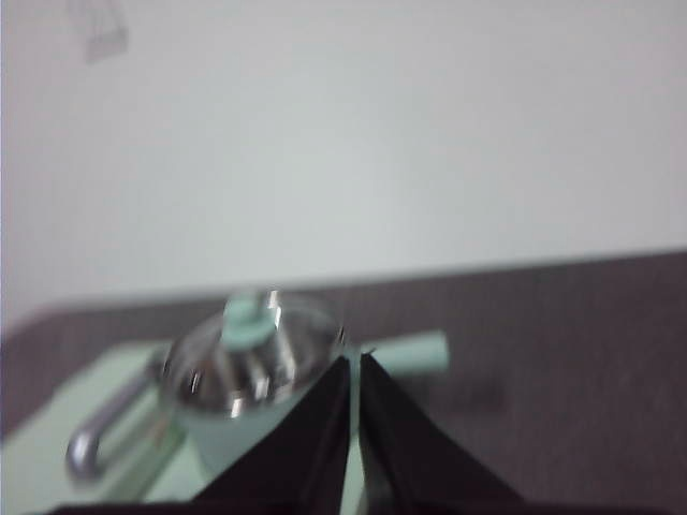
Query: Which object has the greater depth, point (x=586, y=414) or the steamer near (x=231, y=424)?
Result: point (x=586, y=414)
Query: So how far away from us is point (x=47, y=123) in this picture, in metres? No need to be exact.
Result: 0.84 metres
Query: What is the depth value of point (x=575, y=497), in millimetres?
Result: 383 millimetres
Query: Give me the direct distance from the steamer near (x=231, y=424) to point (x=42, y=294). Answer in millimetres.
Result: 862 millimetres
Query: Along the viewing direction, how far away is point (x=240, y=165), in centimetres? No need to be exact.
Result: 80 centimetres
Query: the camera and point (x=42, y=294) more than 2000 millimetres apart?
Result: no
